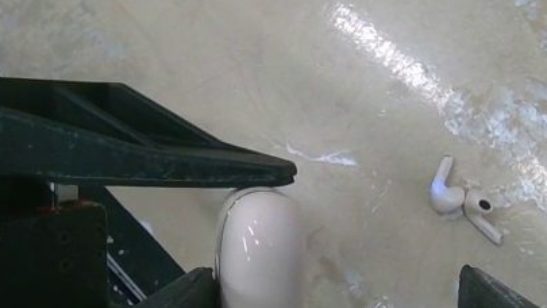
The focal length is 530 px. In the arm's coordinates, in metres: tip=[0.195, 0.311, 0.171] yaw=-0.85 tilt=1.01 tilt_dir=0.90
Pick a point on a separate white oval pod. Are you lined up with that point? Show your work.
Separate white oval pod: at (264, 241)
Spot straight below the gripper: (416, 276)
Offset right in the image ≈ -0.014 m
Offset up in the image ≈ 0.010 m
Image right, in the arm's axes = (cos(yaw), sin(yaw)) = (cos(-0.85), sin(-0.85)) = (0.660, -0.751)
Image up, in the arm's axes = (-sin(yaw), cos(yaw)) = (0.751, 0.660)
Move = offset right × image right + offset up × image up = -0.014 × (0.660, -0.751) + 0.010 × (0.751, 0.660) = (-0.002, 0.017) m
Target = tip + move = (0.195, 0.311) + (-0.002, 0.017) = (0.193, 0.328) m
Distance to move = √((-0.002)² + 0.017²) = 0.017 m
Lined up (within 0.02 m)? 0.017 < 0.02, so yes
